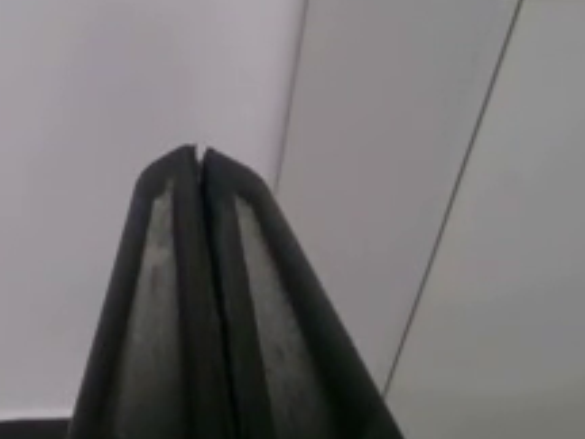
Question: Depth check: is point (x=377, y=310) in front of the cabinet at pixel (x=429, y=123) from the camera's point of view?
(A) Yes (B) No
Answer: B

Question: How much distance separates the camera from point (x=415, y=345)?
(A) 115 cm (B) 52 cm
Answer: B

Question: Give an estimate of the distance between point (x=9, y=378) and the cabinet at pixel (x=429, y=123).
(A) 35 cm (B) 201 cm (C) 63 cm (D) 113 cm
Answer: C

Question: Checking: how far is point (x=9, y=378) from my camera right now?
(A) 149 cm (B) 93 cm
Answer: B

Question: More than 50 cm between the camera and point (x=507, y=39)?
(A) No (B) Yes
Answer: A

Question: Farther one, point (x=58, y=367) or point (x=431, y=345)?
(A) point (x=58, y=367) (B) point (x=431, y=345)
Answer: A

